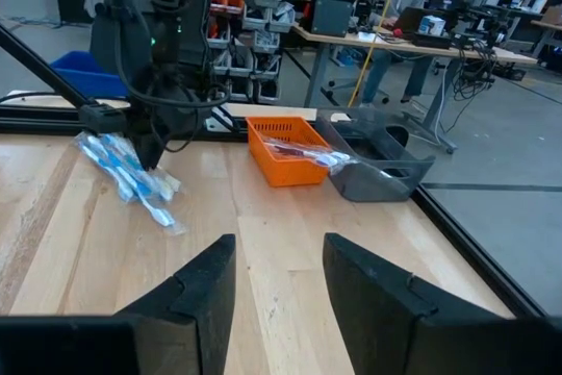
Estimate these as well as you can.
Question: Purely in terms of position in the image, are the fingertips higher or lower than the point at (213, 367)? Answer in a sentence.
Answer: The fingertips are higher in the image.

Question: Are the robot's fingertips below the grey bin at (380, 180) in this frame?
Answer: Yes.

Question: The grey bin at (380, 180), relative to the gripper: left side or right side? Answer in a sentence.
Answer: To reach the grey bin at (380, 180), the hand has to go right.

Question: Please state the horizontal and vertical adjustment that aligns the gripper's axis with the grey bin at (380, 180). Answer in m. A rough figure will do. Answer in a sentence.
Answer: In gripper coordinates, pointing the fingers straight at the grey bin at (380, 180) calls for a shift of 0.19 m to the right and 0.11 m down.

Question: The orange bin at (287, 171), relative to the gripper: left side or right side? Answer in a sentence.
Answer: To reach the orange bin at (287, 171), the hand has to go right.

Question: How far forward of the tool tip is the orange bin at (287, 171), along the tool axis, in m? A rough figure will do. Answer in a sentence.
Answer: For the fingertips to be even with the orange bin at (287, 171), the arm must advance 0.39 m.

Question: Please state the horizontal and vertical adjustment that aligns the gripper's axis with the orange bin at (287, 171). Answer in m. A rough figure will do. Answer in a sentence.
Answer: The alignment correction needed for the orange bin at (287, 171) in the gripper's frame is 0.05 m to the right and 0.10 m down.

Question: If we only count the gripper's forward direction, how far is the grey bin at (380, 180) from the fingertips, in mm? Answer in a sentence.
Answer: Along where the gripper points, the separation between its tips and the grey bin at (380, 180) is 384 mm.

